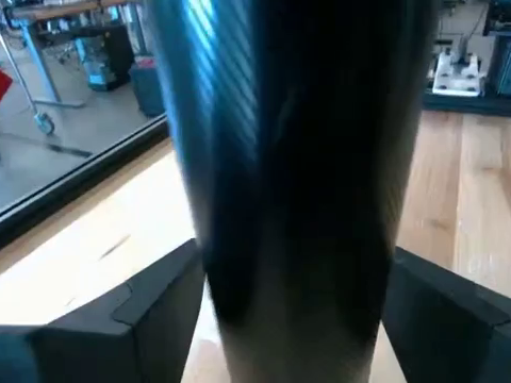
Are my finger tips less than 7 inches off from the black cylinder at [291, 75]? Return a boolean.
True
